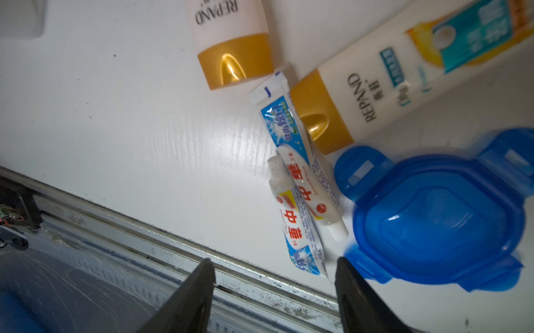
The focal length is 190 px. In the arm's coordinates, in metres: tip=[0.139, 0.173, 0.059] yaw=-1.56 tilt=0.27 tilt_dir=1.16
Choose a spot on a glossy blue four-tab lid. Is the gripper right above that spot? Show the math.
Glossy blue four-tab lid: at (439, 219)
Going straight down, the gripper lands at: (287, 217)
Error right in the image ≈ 0.093 m
Error up in the image ≈ 0.011 m
Image right, in the arm's axes = (cos(yaw), sin(yaw)) = (cos(-1.56), sin(-1.56)) = (0.011, -1.000)
Image up, in the arm's axes = (-sin(yaw), cos(yaw)) = (1.000, 0.011)
Move = error right × image right + error up × image up = 0.093 × (0.011, -1.000) + 0.011 × (1.000, 0.011) = (0.012, -0.093) m
Goal = tip + move = (0.139, 0.173) + (0.012, -0.093) = (0.151, 0.080) m
Length of the move = √(0.012² + (-0.093)²) = 0.094 m
Lined up (within 0.02 m)? 0.094 ≥ 0.02, so no
